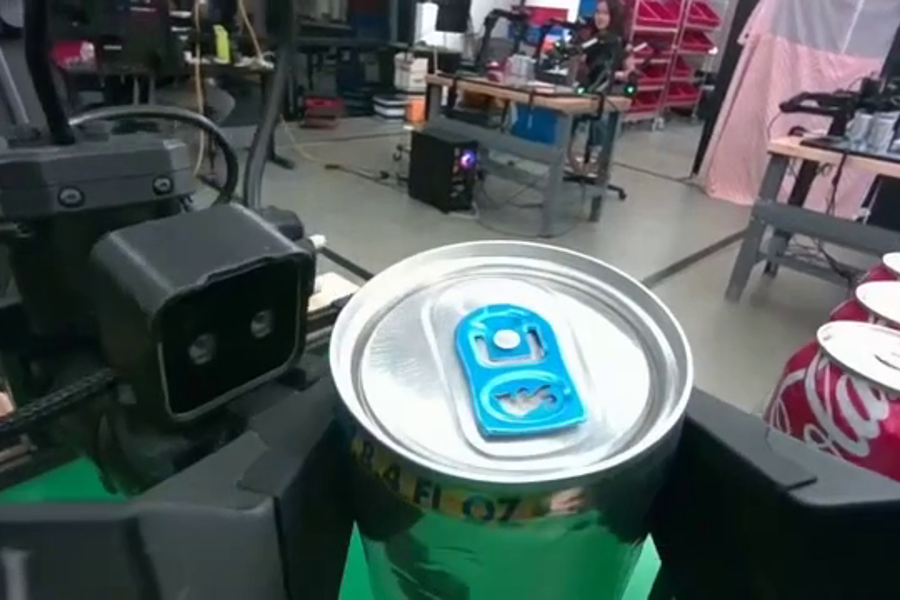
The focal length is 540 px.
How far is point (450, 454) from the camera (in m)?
0.070
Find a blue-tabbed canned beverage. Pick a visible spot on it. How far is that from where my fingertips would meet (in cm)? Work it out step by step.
Where the fingertips would meet: pixel (507, 388), depth: about 10.9 cm
Blue-tabbed canned beverage: pixel (514, 375), depth: about 7.6 cm
Forward = object depth - fingertip depth = 7.6 - 10.9 = -3.3 cm
Right of the fingertips: about -0.2 cm
Down from the fingertips: about -0.7 cm
Straight-line distance = sqrt(forward^2 + right^2 + down^2) = sqrt((-3.3)^2 + (-0.2)^2 + (-0.7)^2) = 3.4 cm
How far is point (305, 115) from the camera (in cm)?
555.4
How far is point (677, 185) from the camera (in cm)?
463.5
